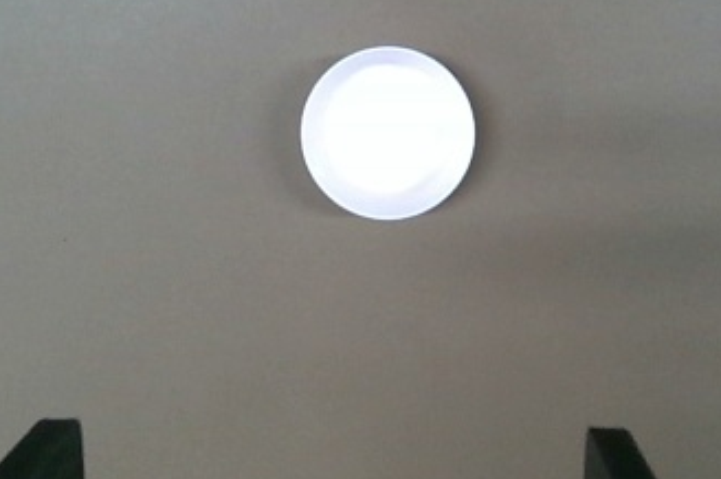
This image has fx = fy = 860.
**Tell me if the white bowl near 390,121 would slide into a 0.3 meters opening without touching the sides.**
Yes.

**What is the depth value of the white bowl near 390,121?**
Looks like 0.616 meters.

